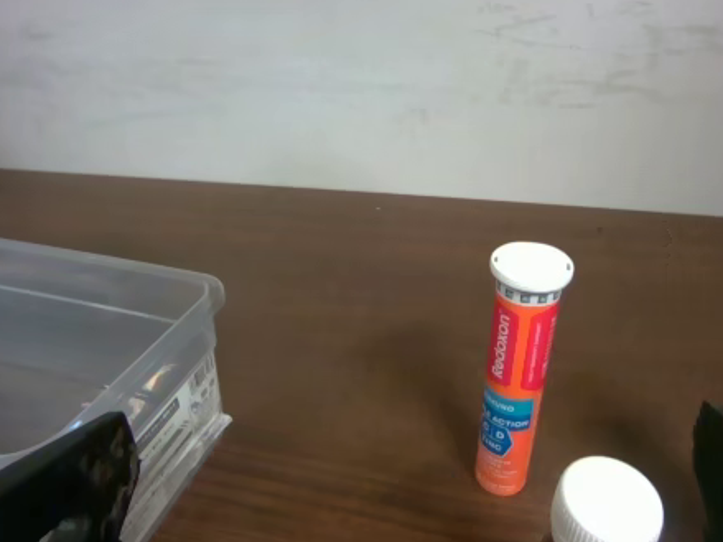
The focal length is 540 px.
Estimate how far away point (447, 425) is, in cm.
32.1
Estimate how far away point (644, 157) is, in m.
0.556
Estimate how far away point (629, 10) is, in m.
0.496
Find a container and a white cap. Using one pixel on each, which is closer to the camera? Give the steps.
Container: at (532, 269), depth ≈ 22.0 cm
White cap: at (605, 501), depth ≈ 15.1 cm
Compare the depths: 15.1 < 22.0
Closer: white cap
